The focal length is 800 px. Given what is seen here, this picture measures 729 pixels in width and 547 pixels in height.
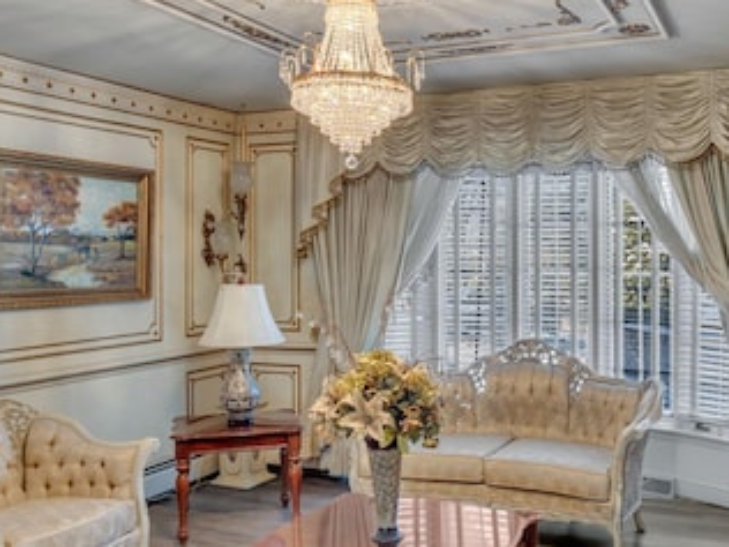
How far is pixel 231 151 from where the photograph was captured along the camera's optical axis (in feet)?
18.8

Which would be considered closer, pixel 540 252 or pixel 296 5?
pixel 296 5

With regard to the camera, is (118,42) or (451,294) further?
(451,294)

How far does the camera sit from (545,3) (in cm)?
315

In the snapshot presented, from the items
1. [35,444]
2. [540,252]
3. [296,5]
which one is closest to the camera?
[296,5]

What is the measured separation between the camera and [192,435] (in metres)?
4.45

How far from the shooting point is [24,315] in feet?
14.7

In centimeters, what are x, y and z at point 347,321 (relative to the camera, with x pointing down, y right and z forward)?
(31, -9, 531)

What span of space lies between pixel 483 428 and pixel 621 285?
118 cm

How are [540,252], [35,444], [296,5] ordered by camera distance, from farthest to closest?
[540,252]
[35,444]
[296,5]

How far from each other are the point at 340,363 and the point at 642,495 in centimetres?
203

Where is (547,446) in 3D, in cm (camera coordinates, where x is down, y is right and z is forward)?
(92, 98, 423)

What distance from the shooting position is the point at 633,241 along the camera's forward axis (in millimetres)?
4646

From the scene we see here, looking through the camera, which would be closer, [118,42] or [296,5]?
[296,5]

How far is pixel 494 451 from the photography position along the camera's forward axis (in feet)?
13.8

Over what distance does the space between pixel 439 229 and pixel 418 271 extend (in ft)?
0.98

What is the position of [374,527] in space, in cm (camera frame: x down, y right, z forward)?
(99, 6, 324)

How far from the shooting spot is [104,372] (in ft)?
16.0

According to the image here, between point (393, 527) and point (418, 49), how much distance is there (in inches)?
88.0

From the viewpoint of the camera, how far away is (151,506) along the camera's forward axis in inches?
200

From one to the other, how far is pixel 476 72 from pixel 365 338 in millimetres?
1853

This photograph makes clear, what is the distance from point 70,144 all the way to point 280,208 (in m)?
1.43

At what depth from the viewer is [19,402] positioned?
4.11 meters
